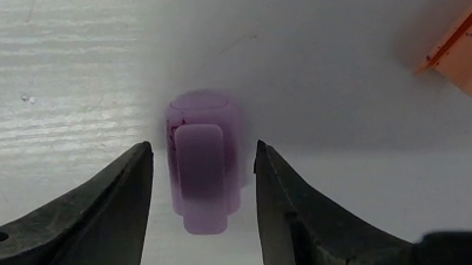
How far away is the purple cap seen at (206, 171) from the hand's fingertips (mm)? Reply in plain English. Distance from the fingertips to the purple cap seen at (206, 171): 10 millimeters.
